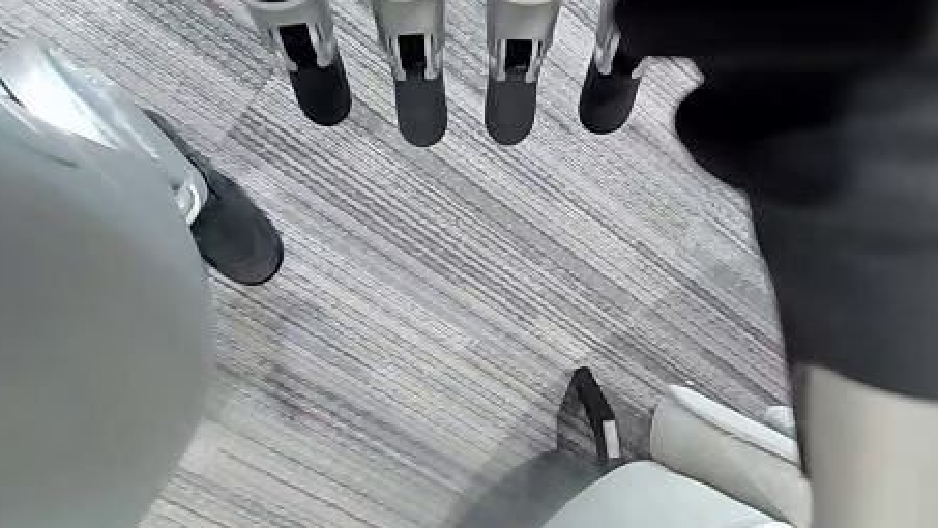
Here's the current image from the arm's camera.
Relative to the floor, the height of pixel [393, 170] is 0.0 cm.
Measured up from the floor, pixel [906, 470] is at 53.2 cm.
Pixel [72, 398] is 43.4 cm above the floor.
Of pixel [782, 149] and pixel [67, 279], pixel [67, 279] is lower.
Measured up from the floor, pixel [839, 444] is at 52.7 cm.
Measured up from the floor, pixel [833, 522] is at 52.3 cm.
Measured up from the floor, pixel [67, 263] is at 42.4 cm.
